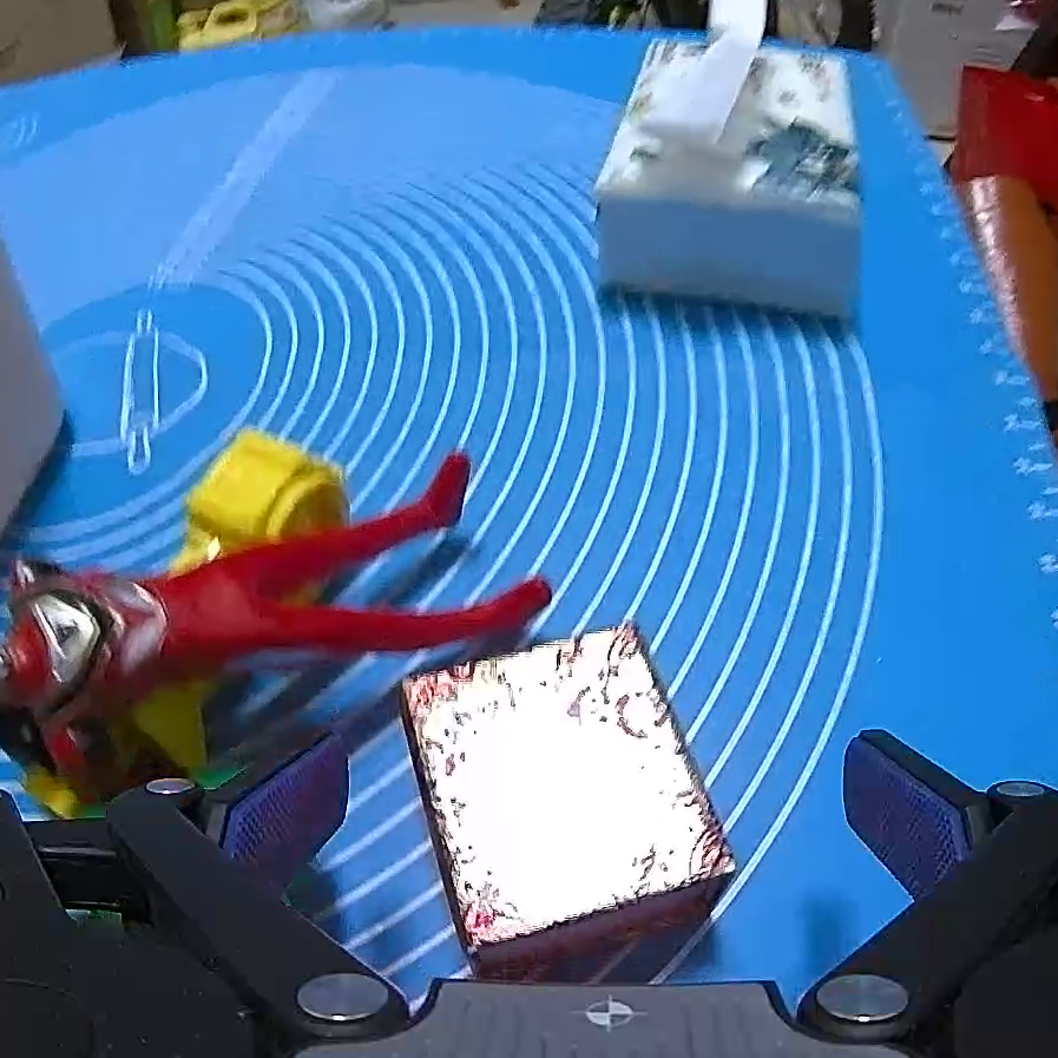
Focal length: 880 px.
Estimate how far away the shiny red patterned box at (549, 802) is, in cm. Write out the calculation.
True size: about 5.2 cm
Edges: (432, 834), (695, 764)
Size in pixels = sqrt((695 - 432)^2 + (834 - 764)^2) = 272 px
Distance from the camera = focal length * true size / size in pixels = 880 * 5.2 / 272 = 16.8 cm
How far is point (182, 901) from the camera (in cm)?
6.7
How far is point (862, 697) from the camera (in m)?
0.21
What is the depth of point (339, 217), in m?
0.34
